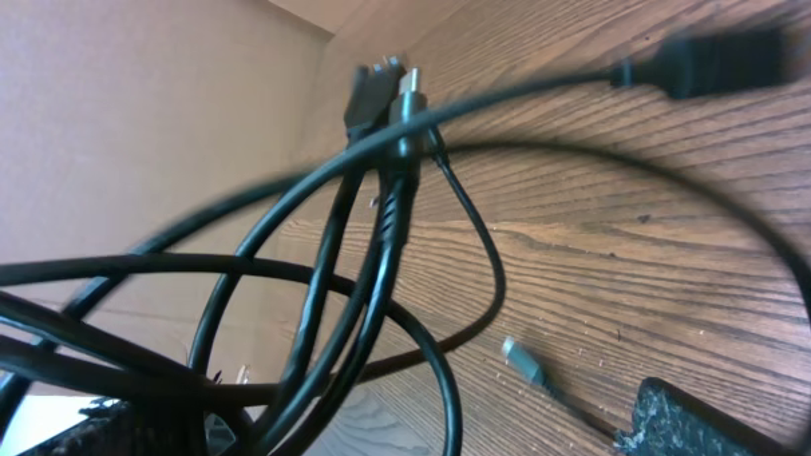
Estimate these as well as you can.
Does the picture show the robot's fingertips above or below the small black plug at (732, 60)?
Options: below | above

below

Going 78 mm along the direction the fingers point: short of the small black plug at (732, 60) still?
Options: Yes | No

Yes

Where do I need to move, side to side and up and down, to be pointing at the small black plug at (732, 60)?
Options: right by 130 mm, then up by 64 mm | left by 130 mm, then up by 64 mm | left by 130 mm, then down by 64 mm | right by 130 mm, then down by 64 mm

right by 130 mm, then up by 64 mm

